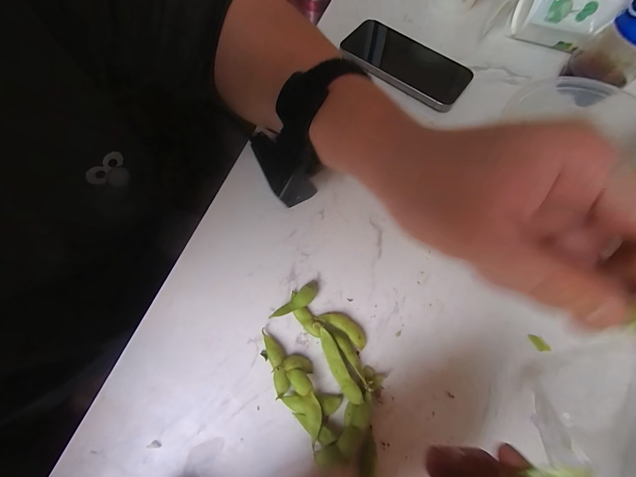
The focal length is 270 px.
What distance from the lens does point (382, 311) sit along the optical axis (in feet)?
0.741

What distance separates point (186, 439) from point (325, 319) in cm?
12.4

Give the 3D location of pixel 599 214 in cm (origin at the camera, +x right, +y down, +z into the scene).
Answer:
(10.6, -0.9, 10.4)

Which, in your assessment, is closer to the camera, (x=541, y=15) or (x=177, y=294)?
(x=177, y=294)

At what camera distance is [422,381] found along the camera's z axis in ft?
0.690

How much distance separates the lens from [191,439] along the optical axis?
0.188m

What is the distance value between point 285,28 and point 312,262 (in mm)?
190

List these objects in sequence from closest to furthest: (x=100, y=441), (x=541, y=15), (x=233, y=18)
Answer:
(x=100, y=441) < (x=233, y=18) < (x=541, y=15)

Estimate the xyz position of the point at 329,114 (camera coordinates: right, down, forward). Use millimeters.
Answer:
(8, -84, 184)

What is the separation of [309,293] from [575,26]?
0.422m

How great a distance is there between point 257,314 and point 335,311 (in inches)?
2.49

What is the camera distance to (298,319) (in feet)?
0.707

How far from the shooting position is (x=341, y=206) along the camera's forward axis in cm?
25.6

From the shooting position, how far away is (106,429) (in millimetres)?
187

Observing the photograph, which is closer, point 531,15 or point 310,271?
point 310,271

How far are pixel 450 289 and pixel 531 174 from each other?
14.6cm

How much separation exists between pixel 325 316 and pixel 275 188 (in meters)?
0.108

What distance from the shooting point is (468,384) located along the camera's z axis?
211 millimetres

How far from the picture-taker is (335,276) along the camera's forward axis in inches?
9.17

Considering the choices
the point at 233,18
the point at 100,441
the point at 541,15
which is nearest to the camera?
the point at 100,441

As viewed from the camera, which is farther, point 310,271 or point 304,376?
point 310,271

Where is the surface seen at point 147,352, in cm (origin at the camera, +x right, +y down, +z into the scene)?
(-12.7, 8.5, 20.4)

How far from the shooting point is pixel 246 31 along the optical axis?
0.706 feet
